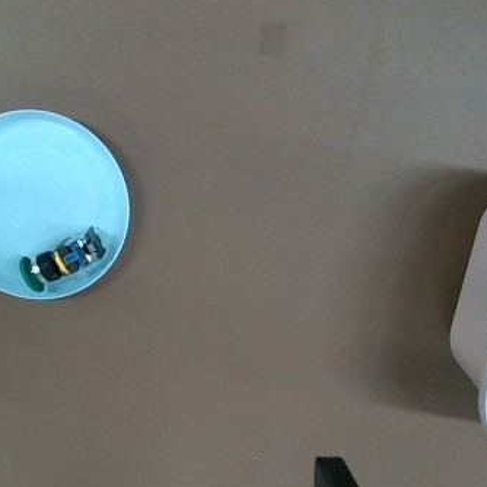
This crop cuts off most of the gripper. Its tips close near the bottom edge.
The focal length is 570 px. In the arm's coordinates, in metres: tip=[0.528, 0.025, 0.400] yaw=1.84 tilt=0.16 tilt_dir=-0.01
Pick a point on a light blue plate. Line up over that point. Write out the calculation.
Light blue plate: at (31, 178)
Where the gripper would land: (194, 221)
Error right in the image ≈ -0.160 m
Error up in the image ≈ 0.044 m
Image right, in the arm's axes = (cos(yaw), sin(yaw)) = (cos(1.84), sin(1.84)) = (-0.266, 0.964)
Image up, in the arm's axes = (-sin(yaw), cos(yaw)) = (-0.964, -0.266)
Move = error right · image right + error up · image up = -0.160 · (-0.266, 0.964) + 0.044 · (-0.964, -0.266) = (0.000, -0.166) m
New position = tip + move = (0.528, 0.025) + (0.000, -0.166) = (0.528, -0.141) m
Length of the move = √(0.000² + (-0.166)²) = 0.166 m
Lined up already (within 0.02 m)? 0.166 ≥ 0.02, so no
